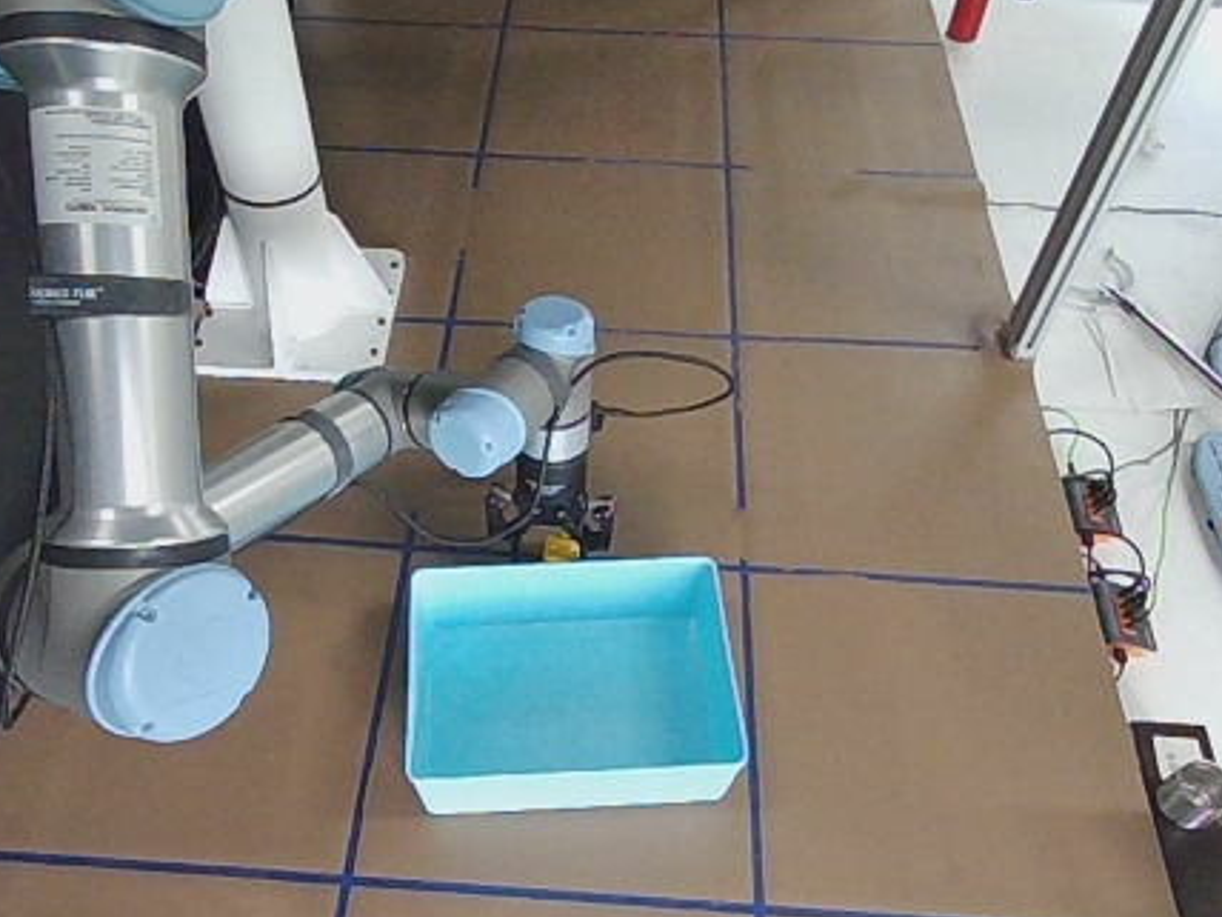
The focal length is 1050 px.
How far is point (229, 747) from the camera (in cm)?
110.4
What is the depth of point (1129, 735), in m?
1.137
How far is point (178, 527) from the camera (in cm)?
64.9
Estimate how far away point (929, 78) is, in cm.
185.8
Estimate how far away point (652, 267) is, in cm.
155.8
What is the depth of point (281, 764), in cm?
109.2
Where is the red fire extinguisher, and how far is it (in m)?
(966, 18), 2.094 m
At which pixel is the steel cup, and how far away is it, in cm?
(1194, 795), 108.6 cm
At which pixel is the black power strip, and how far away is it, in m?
(1120, 601), 1.285 m
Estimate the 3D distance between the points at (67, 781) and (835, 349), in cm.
109.8
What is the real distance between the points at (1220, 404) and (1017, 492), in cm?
46.7
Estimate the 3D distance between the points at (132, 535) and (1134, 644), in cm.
116.9
